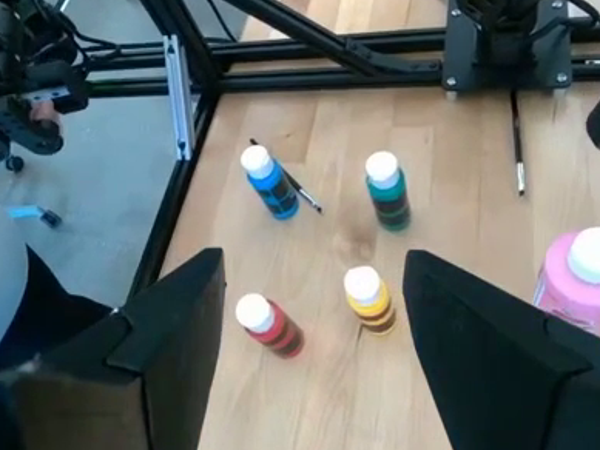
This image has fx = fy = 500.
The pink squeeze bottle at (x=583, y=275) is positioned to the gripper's right.
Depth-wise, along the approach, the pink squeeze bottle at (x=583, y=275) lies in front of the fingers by 15.8 centimetres.
